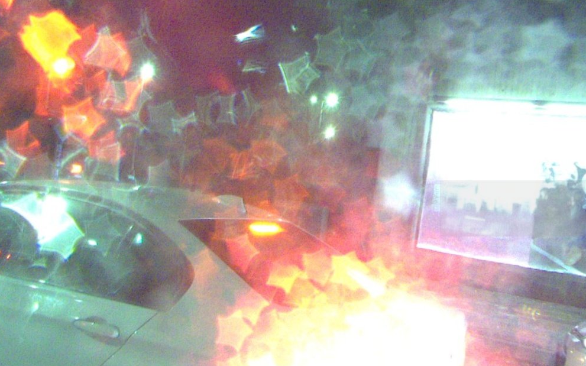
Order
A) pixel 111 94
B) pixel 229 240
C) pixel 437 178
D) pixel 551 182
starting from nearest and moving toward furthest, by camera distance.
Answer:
pixel 229 240 → pixel 551 182 → pixel 437 178 → pixel 111 94

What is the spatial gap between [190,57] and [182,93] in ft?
6.01

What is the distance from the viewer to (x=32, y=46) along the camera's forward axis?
194ft

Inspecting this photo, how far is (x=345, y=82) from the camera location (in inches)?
1461

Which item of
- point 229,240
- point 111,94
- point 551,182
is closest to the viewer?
point 229,240

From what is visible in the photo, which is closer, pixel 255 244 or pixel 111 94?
pixel 255 244

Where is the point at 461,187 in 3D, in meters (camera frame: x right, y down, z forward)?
(3.01, 0.07, 10.73)

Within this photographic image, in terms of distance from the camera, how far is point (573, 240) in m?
9.94

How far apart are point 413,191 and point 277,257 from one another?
8.51 meters

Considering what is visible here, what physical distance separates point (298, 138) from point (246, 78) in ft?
26.4

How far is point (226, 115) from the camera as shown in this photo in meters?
28.5

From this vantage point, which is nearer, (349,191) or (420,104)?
(420,104)

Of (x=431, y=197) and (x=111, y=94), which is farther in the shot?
(x=111, y=94)

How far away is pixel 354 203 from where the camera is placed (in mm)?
14248

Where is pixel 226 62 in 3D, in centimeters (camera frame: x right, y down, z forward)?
(-332, -570, 2864)

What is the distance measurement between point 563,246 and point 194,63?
72.2 feet

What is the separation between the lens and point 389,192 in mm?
11397

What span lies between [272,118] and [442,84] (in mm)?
27558

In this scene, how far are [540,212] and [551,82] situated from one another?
215 cm

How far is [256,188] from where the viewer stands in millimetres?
17493

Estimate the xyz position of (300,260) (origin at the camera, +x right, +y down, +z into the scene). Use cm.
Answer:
(3, 40, 310)

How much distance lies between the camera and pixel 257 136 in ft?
230

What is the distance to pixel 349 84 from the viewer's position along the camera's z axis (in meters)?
36.6
